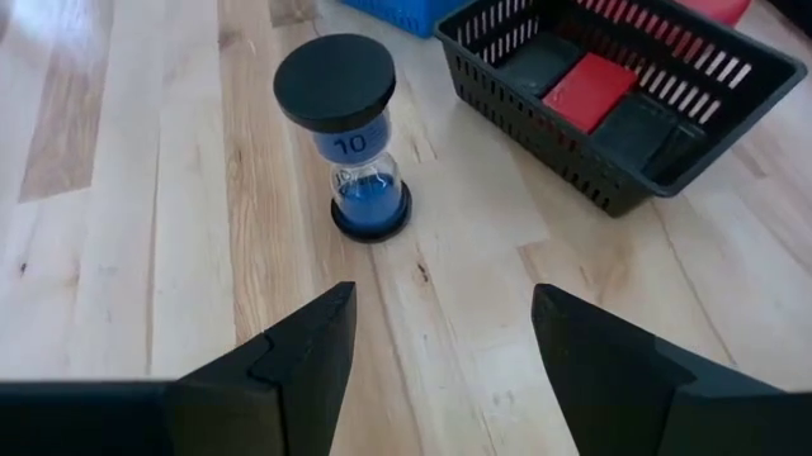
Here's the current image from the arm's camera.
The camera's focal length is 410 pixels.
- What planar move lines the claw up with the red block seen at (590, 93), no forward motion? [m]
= 0.099 to the right / 0.046 up
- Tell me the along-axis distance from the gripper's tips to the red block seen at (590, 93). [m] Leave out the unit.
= 0.164
